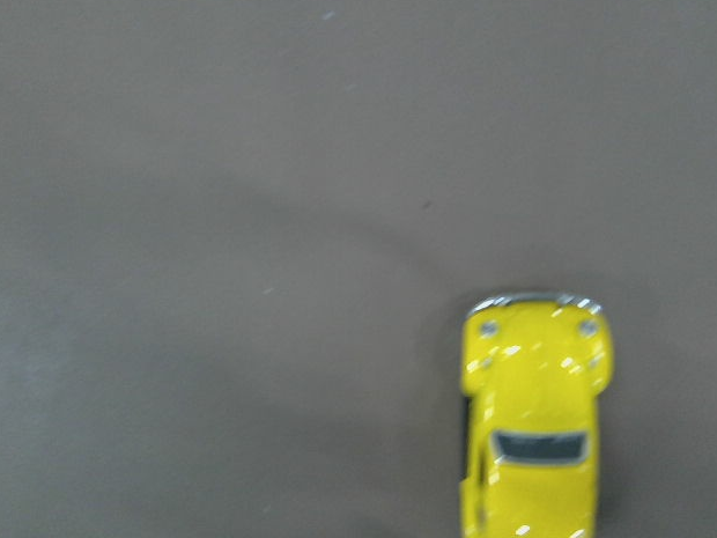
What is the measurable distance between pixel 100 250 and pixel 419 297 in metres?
0.12

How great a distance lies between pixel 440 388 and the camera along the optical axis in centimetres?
20.9

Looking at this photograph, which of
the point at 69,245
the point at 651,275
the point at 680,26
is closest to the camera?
the point at 680,26

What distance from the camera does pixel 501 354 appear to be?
0.18 m

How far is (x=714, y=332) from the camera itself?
18.9 centimetres

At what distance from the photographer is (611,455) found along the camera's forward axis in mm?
209

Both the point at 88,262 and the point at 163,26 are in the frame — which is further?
the point at 88,262

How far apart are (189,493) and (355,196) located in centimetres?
15.5

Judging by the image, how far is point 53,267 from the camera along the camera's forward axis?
21.3 cm

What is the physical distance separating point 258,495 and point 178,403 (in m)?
0.05

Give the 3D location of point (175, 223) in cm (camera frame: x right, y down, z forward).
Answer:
(-6.8, -1.7, 20.1)

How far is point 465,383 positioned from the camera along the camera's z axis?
18.5cm

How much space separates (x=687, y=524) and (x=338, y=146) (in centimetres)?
20.5

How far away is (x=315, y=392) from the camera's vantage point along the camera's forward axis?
0.22 metres

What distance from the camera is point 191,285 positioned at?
208mm

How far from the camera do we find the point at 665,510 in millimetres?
214

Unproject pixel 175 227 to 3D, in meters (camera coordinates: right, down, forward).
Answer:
(-0.069, -0.016, 0.201)

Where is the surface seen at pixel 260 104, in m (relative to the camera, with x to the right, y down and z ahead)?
(-0.033, -0.056, 0.184)

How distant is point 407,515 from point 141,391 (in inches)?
4.90

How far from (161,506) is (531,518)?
16.5 centimetres

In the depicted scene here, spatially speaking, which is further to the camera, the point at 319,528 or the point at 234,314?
the point at 319,528

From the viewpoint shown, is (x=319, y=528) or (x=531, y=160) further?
(x=319, y=528)

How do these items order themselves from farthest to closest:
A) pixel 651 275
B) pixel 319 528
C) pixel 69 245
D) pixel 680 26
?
1. pixel 319 528
2. pixel 69 245
3. pixel 651 275
4. pixel 680 26
